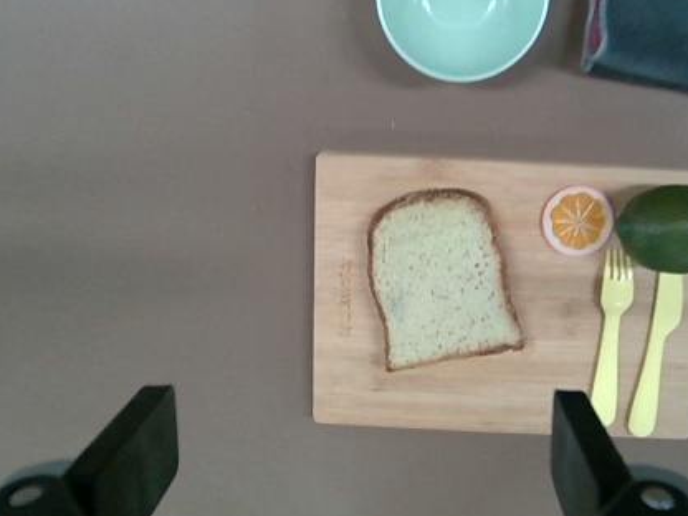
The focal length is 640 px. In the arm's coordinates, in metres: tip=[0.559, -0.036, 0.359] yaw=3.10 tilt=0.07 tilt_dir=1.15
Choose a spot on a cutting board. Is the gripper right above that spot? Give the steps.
Cutting board: at (492, 392)
Going straight down, the gripper lands at: (406, 168)
Offset right in the image ≈ 0.071 m
Offset up in the image ≈ -0.195 m
Image right, in the arm's axes = (cos(yaw), sin(yaw)) = (cos(3.10), sin(3.10)) = (-0.999, 0.042)
Image up, in the arm's axes = (-sin(yaw), cos(yaw)) = (-0.042, -0.999)
Move = offset right * image right + offset up * image up = 0.071 * (-0.999, 0.042) + (-0.195) * (-0.042, -0.999) = (-0.063, 0.198) m
New position = tip + move = (0.559, -0.036) + (-0.063, 0.198) = (0.496, 0.162) m
Distance to move = sqrt((-0.063)^2 + 0.198^2) = 0.208 m
Lined up (within 0.02 m)? 0.208 >= 0.02, so no
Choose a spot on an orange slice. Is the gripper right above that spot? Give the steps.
Orange slice: at (579, 215)
Going straight down, the gripper lands at: (406, 168)
Offset right in the image ≈ 0.137 m
Offset up in the image ≈ -0.038 m
Image right, in the arm's axes = (cos(yaw), sin(yaw)) = (cos(3.10), sin(3.10)) = (-0.999, 0.042)
Image up, in the arm's axes = (-sin(yaw), cos(yaw)) = (-0.042, -0.999)
Move = offset right * image right + offset up * image up = 0.137 * (-0.999, 0.042) + (-0.038) * (-0.042, -0.999) = (-0.135, 0.044) m
New position = tip + move = (0.559, -0.036) + (-0.135, 0.044) = (0.424, 0.008) m
Distance to move = sqrt((-0.135)^2 + 0.044^2) = 0.142 m
Lined up (within 0.02 m)? 0.142 >= 0.02, so no
